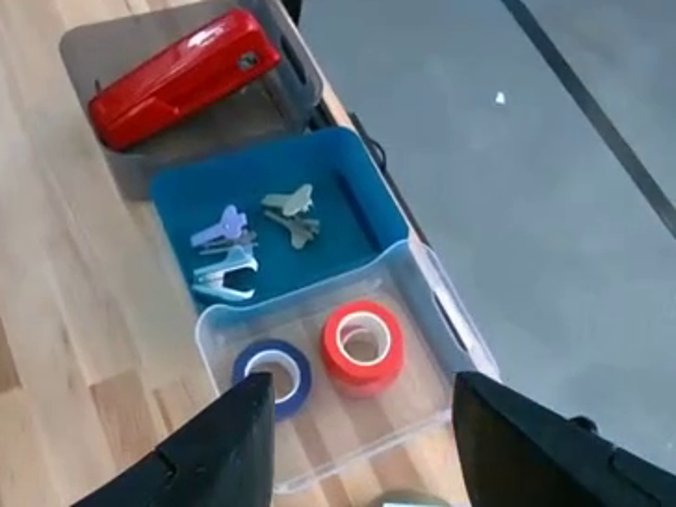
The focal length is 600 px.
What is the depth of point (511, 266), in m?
1.63
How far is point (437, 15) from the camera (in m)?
1.99
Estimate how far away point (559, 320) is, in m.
1.59
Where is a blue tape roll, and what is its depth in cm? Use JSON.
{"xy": [264, 353], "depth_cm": 47.2}
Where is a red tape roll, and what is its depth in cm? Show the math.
Pixel: (361, 322)
Endpoints: (363, 301), (363, 394)
Apparent size = 394 − 301 = 93 px
Real size ≈ 7.3 cm
Depth = focal length × real size ÷ apparent size = 600 × 7.3 ÷ 93 = 47.1 cm
